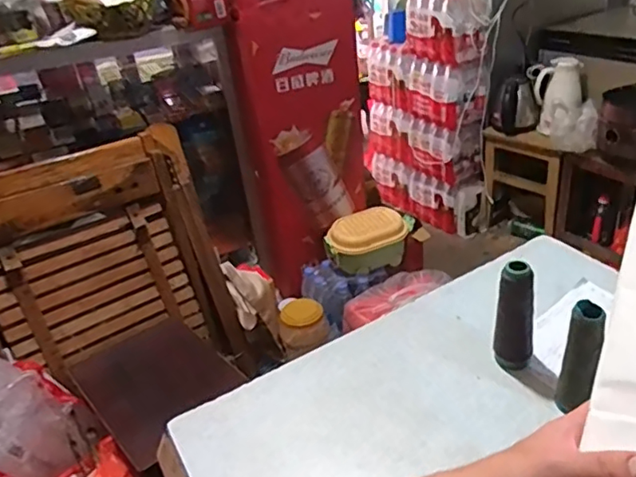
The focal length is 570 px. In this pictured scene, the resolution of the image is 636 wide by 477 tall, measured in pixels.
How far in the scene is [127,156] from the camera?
1.345m

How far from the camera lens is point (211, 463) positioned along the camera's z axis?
1.701 feet

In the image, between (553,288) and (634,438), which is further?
(553,288)

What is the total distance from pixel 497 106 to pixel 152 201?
4.362 feet

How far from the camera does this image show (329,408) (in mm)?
533

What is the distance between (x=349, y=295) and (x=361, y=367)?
1.054m

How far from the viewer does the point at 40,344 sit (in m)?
1.314

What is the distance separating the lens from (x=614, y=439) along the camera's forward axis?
0.314 meters

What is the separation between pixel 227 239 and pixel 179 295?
0.499m

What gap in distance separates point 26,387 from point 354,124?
1.039 m

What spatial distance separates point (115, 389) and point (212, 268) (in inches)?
15.86

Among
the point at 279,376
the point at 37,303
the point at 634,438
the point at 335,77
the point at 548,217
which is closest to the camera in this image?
the point at 634,438

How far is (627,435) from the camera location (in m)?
0.310

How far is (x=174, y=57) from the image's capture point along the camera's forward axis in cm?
208.5

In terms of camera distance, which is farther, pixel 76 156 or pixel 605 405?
pixel 76 156

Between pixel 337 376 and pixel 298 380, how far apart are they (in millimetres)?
40

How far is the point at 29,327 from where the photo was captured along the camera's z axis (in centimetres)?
130.7

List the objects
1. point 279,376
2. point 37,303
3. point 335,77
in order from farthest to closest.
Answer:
1. point 335,77
2. point 37,303
3. point 279,376

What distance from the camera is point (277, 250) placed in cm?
175.4

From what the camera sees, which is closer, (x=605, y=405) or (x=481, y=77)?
(x=605, y=405)

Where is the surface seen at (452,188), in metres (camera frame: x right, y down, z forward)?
(0.507, -0.188, 2.094)

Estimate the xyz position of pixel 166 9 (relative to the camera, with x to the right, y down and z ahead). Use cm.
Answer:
(-39.6, -60.4, 153.9)

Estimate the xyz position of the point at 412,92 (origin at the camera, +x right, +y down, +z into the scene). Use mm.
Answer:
(367, -562, 2147)
